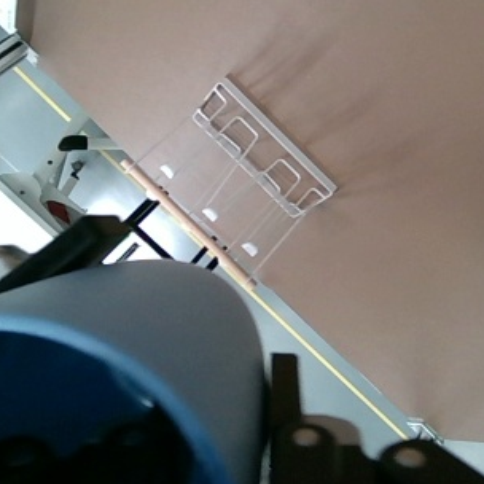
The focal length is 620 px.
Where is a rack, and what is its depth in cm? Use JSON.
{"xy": [244, 174], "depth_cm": 96.3}
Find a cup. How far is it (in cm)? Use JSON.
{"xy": [53, 405], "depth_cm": 17.4}
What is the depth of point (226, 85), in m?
0.883
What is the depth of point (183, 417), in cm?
10.8
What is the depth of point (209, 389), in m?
0.118
